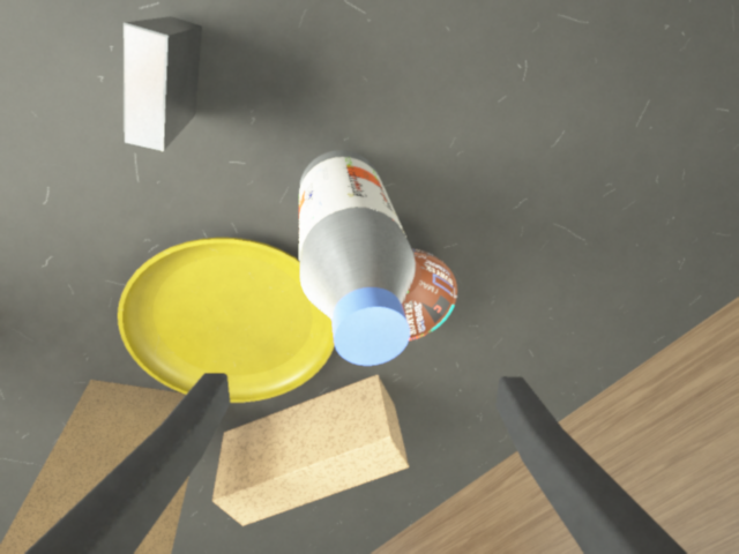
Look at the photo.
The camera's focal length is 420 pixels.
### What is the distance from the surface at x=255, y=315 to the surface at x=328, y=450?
About 128 millimetres

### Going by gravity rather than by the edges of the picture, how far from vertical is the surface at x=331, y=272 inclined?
About 26 degrees

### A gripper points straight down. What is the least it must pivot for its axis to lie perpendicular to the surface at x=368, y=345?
About 0 degrees

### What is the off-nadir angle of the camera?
About 34 degrees

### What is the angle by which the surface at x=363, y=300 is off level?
About 90 degrees

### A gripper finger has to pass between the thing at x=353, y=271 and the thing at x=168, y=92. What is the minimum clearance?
About 72 millimetres

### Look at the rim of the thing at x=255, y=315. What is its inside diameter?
About 156 millimetres

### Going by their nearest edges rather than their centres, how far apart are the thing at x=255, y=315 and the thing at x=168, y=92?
About 76 millimetres

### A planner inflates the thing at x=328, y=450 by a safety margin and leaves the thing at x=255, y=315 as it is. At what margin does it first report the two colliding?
About 36 millimetres

